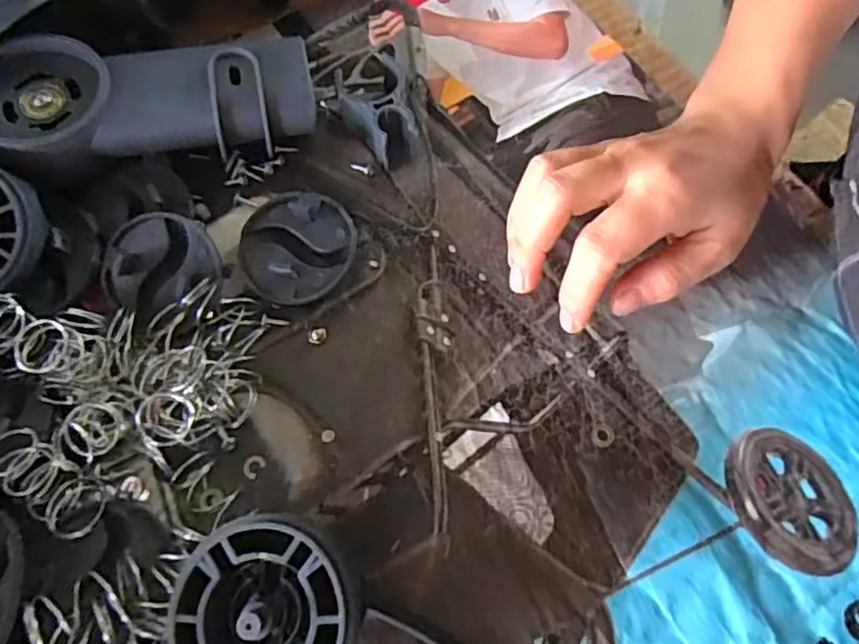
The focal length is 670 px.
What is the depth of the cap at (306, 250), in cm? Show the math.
Edges: (237, 250), (360, 250)
Physical size ≈ 6.1 cm
Size in the image = 360 − 237 = 123 px
Depth = focal length × physical size / size in the image = 670 × 6.1 / 123 = 33.2 cm
